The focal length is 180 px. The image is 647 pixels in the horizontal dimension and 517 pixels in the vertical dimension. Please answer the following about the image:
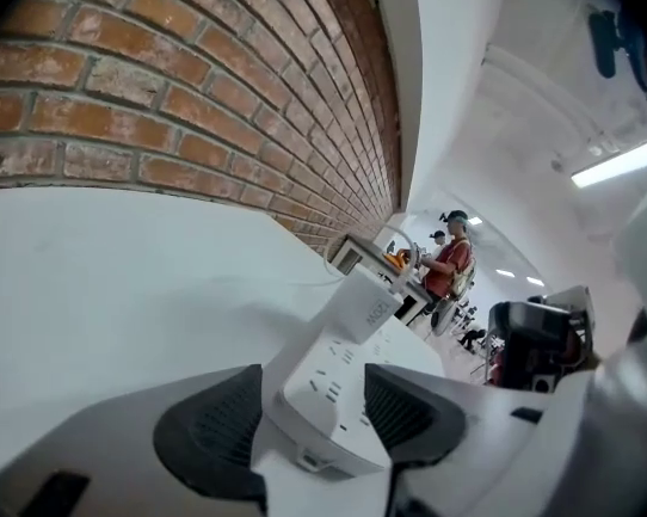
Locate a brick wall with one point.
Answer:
[174, 103]

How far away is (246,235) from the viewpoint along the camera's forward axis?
33.0 centimetres

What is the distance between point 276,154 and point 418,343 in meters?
0.575

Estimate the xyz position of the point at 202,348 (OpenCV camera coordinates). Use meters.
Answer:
(-0.097, 0.069, 0.116)

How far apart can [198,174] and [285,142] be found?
9.39 inches

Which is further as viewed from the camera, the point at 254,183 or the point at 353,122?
the point at 353,122

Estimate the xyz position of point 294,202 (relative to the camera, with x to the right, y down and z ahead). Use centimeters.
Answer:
(-10.3, -20.1, 63.1)

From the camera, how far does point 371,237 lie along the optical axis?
247.0 cm

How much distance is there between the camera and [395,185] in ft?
5.539

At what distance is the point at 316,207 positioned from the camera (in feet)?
2.573

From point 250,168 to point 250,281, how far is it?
1.031 ft

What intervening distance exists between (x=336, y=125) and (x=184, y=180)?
0.486 m

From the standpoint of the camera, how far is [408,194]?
5.873ft

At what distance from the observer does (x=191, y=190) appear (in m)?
0.312

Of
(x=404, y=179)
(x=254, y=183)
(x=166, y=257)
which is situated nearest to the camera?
(x=166, y=257)

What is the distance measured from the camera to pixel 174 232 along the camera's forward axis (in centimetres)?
21.1

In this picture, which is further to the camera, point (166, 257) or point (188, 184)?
point (188, 184)

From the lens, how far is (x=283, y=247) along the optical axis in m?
0.382
